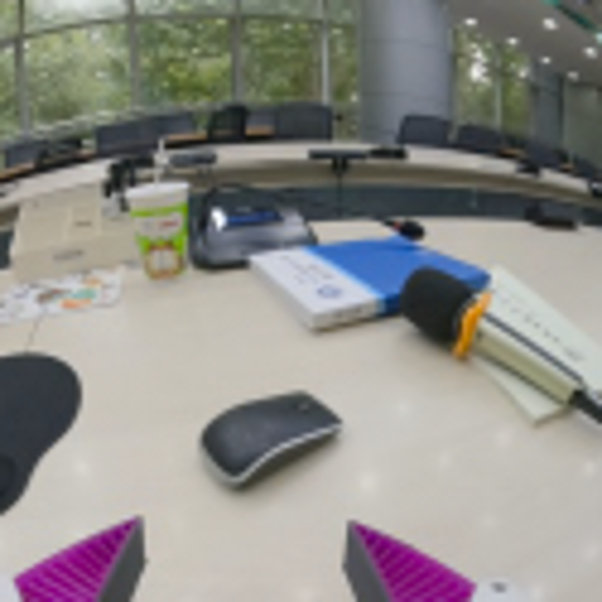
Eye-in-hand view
Compare the depth of the spot at pixel 195,45 and the spot at pixel 310,122. Which is farther?
spot at pixel 195,45

Compute the depth of the spot at pixel 151,60 in camera coordinates. [m] Round it. Leave out the unit.
4.3

Seen from the camera, which is farther off, the spot at pixel 527,248 or the spot at pixel 252,21?
spot at pixel 252,21

Estimate the camera's range to the spot at pixel 532,228. [m] Round it. Leave out the unit.
1.0

Between the spot at pixel 151,60 and the spot at pixel 532,228, how far is it in m? Round it. Leave out the unit.
4.9

camera to the spot at pixel 2,257 distance pls
[m] Round it. Leave out the unit.
1.7

